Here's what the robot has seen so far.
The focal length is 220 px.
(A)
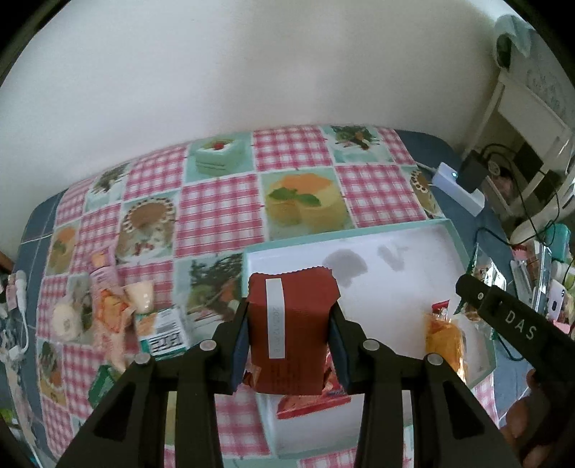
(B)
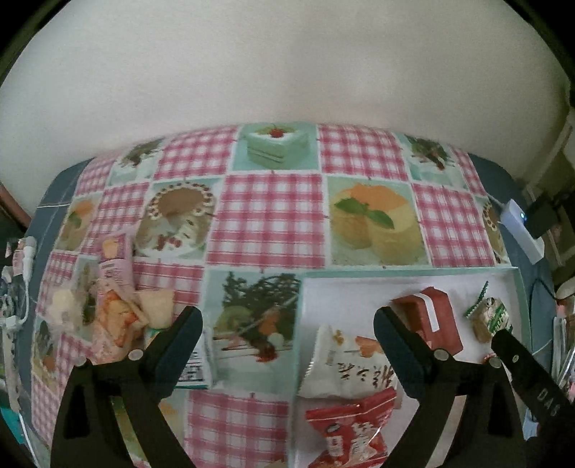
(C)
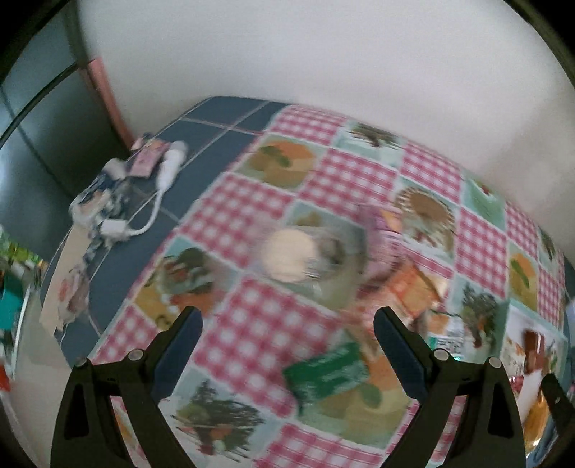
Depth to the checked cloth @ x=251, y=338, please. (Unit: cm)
about 21.4 centimeters
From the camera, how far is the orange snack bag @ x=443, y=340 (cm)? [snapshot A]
about 17.3 centimeters
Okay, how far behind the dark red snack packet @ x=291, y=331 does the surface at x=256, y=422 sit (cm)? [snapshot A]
about 7.7 centimeters
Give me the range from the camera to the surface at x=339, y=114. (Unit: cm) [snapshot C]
about 39.8 centimeters
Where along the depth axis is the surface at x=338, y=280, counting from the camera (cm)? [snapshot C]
about 24.0 centimeters
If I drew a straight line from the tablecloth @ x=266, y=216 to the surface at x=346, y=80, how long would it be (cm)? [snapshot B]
about 23.4 centimeters
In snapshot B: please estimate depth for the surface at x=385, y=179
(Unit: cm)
about 25.1 centimeters
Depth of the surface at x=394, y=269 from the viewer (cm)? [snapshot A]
about 24.8 centimeters
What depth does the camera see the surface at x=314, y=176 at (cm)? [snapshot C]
about 31.5 centimeters
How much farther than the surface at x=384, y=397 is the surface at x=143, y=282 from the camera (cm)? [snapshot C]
about 7.4 centimeters
